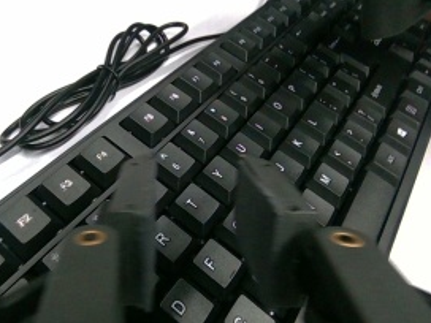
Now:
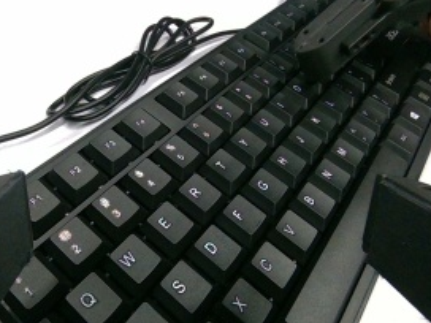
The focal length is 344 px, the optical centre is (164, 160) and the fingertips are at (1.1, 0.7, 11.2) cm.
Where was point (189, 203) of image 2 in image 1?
[155, 253]
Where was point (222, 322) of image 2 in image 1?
out of view
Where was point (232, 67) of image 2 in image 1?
[206, 83]
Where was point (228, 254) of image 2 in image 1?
[199, 313]
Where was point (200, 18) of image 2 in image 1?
[174, 23]
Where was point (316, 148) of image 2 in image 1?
[297, 176]
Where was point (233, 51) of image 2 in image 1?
[208, 64]
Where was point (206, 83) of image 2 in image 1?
[177, 103]
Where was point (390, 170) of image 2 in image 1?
[377, 198]
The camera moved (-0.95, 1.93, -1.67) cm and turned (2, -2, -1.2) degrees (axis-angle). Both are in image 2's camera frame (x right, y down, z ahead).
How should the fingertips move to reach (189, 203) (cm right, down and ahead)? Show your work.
Match in image 1: (155, 253)
Lens distortion: small
Without the rotation = (155, 253) rotated by (-2, 2, 1.2) degrees = (165, 266)
Parallax in y = 266 − 203 = 63 px
Pixels from centre = 266 − 160 = 106 px
Depth = (focal length × move down − pixels from centre × move ahead) ÷ parallax = (344 × 1.93 − 106 × (-1.67)) ÷ 63 = (663.92 − (-177.02)) ÷ 63 = 840.94 ÷ 63 = 13.3 cm
Right of the camera = (x − centre x) × depth ÷ focal length = (189 − 164) × 13.3 ÷ 344 = 1.0 cm
Down from the camera = (y − centre y) × depth ÷ focal length = (203 − 160) × 13.3 ÷ 344 = 1.7 cm
Offset = (right, down, depth) − fingertips = (1.0, 1.7, 13.3) − (1.1, 0.7, 11.2) = (-0.1, 1.0, 2.1) cm
Between the fingers? no
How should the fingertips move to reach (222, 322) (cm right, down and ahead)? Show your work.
Match in image 1: out of view, so can't triangulate
Estimated depth ≈ 11.3 cm
Right of the camera = (x − centre x) × depth ÷ focal length = (222 − 164) × 11.3 ÷ 344 = 1.9 cm
Down from the camera = (y − centre y) × depth ÷ focal length = (322 − 160) × 11.3 ÷ 344 = 5.3 cm
Offset = (right, down, depth) − fingertips = (1.9, 5.3, 11.3) − (1.1, 0.7, 11.2) = (0.8, 4.6, 0.1) cm
Between the fingers? no
